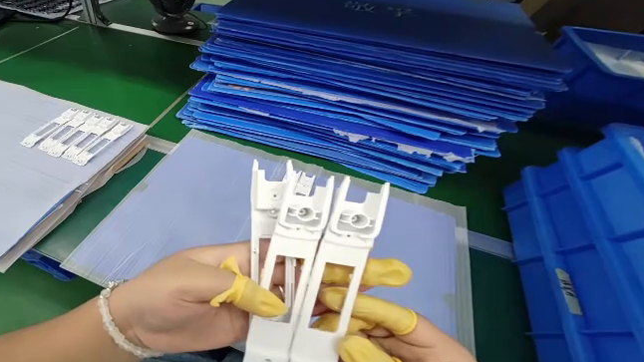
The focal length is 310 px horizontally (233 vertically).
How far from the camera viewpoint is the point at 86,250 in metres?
0.363

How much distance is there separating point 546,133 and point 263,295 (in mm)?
1139

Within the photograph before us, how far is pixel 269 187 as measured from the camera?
0.186 meters

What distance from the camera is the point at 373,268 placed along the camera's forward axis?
0.652 feet

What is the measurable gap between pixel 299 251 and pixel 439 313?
40.6cm

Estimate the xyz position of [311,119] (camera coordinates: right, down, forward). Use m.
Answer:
(-0.020, -0.151, 0.606)

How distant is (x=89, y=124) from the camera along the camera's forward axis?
450 mm

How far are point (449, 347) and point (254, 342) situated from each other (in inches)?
4.01

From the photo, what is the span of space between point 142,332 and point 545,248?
0.553 metres

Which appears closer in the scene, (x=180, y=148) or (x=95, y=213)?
(x=95, y=213)

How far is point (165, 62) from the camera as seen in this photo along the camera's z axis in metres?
0.979

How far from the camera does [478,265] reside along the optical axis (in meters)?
0.615

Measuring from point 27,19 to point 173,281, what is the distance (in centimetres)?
133.3

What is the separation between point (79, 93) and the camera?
94.0 cm

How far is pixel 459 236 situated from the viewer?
629mm

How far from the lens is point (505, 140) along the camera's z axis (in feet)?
3.976

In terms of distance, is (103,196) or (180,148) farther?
(180,148)

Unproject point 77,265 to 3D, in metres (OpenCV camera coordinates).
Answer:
(-0.318, 0.161, 0.348)

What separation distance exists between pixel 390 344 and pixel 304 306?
0.217 ft

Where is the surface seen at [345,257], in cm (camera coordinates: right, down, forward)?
(0.9, 5.4, 19.2)
